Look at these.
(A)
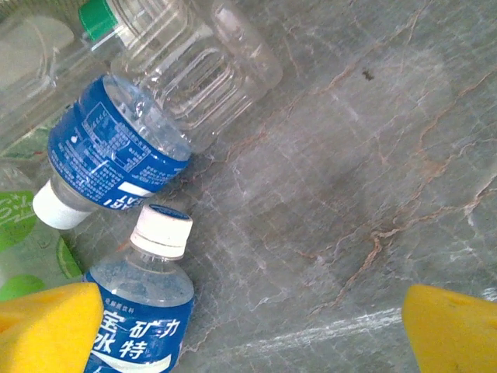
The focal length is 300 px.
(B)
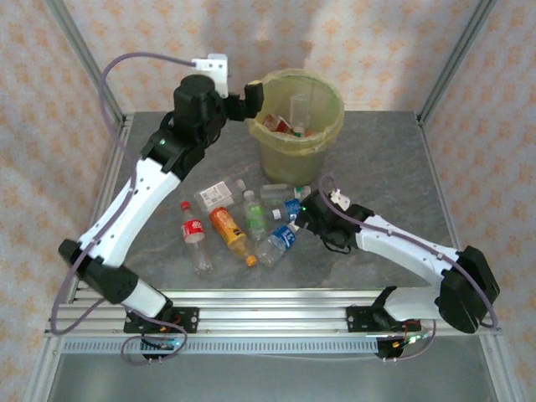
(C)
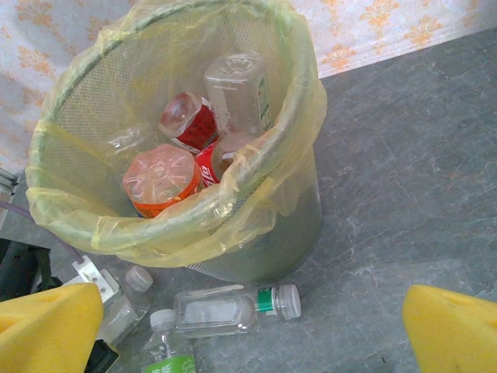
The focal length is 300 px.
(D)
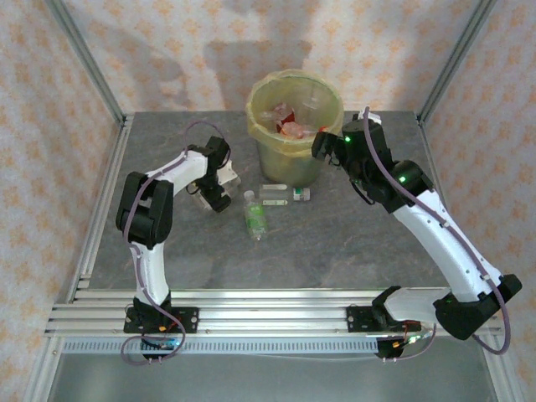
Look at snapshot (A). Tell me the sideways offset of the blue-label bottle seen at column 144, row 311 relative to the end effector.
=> 2.1 inches to the left
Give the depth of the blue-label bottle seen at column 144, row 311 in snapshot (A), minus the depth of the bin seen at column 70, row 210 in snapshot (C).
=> -3.1 inches
